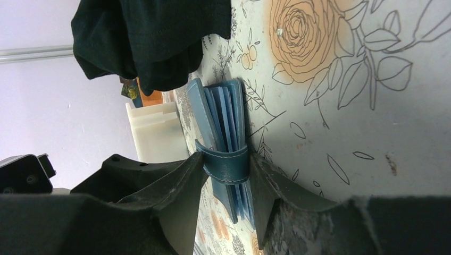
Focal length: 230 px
The gripper's remaining advance to be level with the black cloth at (138, 35) is 6.6 centimetres.
The left/right gap between the gripper fingers and the black cloth at (138, 35) measures 6.0 centimetres left.
